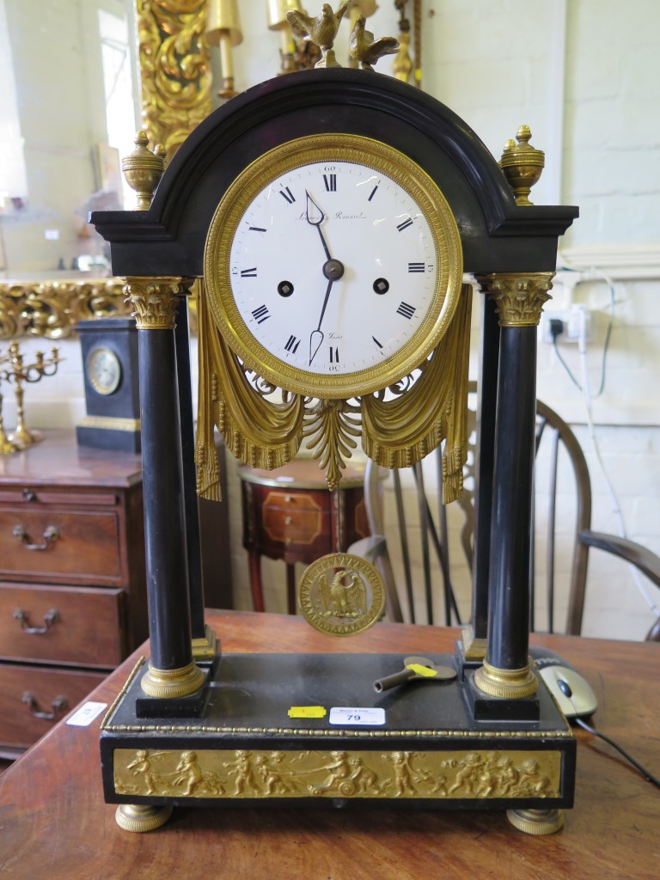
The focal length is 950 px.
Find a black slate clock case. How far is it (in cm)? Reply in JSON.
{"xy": [166, 471], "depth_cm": 64.5}
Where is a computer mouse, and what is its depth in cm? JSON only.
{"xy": [565, 684], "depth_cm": 72.5}
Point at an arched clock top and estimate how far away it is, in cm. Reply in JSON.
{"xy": [330, 114], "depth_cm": 61.0}
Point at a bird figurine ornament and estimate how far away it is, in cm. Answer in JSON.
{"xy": [369, 45], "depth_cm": 62.3}
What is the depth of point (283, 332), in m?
0.635
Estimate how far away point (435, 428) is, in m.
0.657
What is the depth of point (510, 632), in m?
0.651
